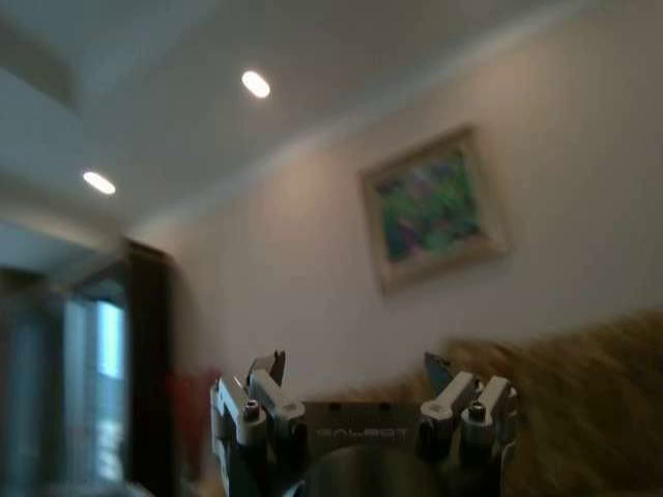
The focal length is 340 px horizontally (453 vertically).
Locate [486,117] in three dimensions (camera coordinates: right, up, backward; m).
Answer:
(0.945, 0.636, -2.090)

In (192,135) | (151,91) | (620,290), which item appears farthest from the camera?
(192,135)

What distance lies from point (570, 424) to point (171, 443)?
2574mm

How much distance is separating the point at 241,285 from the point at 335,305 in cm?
79.2

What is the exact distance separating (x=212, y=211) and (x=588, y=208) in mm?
2612

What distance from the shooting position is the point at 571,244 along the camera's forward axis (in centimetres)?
179.4

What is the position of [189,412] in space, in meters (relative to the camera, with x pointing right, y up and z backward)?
(-1.028, -0.843, -2.362)

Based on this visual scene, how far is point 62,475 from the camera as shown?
8.417 feet

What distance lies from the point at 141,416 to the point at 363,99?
2.323 metres

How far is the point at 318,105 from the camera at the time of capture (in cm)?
243.5

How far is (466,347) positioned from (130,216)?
9.838 feet

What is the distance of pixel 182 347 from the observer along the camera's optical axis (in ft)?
8.858

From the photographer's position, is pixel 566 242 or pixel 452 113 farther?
pixel 452 113

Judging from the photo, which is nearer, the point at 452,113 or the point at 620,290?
the point at 620,290

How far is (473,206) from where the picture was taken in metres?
2.013

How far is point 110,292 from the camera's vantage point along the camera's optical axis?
2.564 meters

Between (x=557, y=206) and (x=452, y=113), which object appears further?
(x=452, y=113)

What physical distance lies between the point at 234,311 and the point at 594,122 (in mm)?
2471

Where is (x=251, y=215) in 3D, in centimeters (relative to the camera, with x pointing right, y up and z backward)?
(-66.2, 22.4, -266.8)

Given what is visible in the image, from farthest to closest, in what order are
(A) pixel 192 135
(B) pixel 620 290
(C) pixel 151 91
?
(A) pixel 192 135 > (C) pixel 151 91 > (B) pixel 620 290

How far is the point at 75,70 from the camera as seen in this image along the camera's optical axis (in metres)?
1.930

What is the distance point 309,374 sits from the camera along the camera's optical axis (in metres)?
2.235

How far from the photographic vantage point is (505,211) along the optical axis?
1951mm
